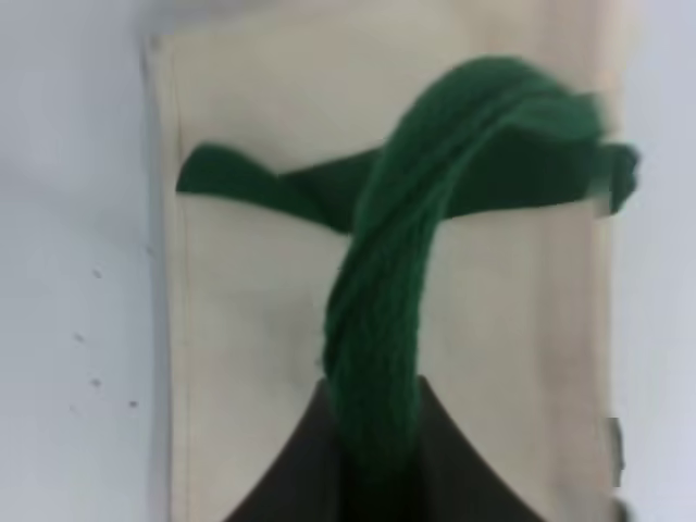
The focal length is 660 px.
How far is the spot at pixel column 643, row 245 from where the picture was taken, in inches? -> 14.7
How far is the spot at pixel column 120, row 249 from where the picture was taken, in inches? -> 14.3
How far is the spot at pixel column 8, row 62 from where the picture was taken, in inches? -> 14.1
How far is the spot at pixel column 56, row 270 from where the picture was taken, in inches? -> 14.3
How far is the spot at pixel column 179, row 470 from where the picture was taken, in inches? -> 14.3
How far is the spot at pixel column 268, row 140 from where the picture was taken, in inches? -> 14.2
